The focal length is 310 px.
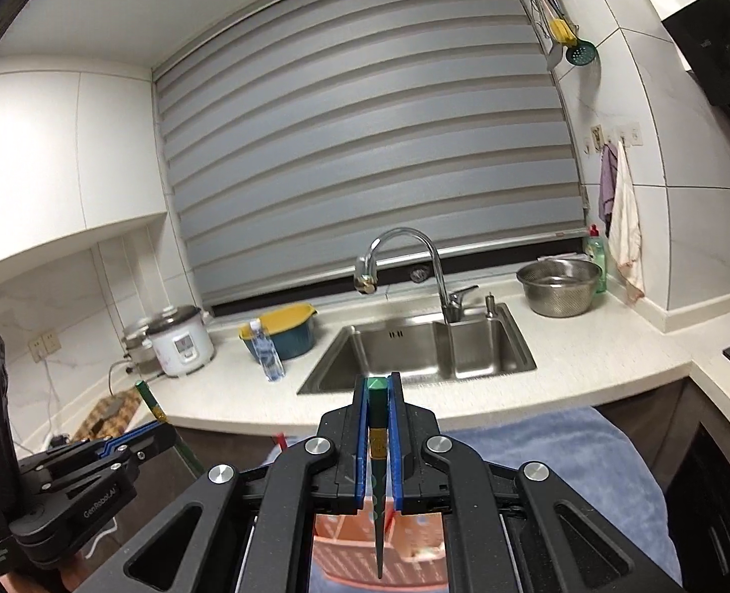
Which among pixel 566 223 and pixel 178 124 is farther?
pixel 178 124

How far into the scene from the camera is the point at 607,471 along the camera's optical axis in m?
0.319

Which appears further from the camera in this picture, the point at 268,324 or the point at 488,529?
the point at 268,324

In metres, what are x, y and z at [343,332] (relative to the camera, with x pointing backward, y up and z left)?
(-1.092, -0.127, 0.076)

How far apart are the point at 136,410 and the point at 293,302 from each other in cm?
78.2

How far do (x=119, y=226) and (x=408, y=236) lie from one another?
1.222 metres

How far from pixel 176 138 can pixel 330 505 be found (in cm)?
161.6

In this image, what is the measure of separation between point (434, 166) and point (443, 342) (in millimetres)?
597

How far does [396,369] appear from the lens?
1.082m

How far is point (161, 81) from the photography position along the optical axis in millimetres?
1065

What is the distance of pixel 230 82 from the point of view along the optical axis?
39.93 inches

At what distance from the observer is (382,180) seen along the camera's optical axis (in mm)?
1037

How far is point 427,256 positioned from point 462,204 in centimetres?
22.0

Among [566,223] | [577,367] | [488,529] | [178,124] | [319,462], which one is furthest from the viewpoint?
[178,124]

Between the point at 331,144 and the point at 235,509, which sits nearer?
the point at 235,509

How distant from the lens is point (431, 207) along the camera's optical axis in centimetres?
103.0

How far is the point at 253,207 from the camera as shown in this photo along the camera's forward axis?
3.828 feet

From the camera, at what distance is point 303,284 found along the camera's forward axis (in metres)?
1.225

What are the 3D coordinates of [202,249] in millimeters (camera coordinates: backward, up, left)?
(-1283, 218, 743)

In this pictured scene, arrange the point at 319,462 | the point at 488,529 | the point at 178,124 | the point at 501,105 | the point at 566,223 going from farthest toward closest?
1. the point at 178,124
2. the point at 566,223
3. the point at 501,105
4. the point at 319,462
5. the point at 488,529

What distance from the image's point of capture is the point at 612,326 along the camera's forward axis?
622 millimetres

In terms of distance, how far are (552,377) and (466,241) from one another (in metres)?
0.616

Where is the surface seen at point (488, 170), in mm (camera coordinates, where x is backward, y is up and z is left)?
(-944, 436, -417)
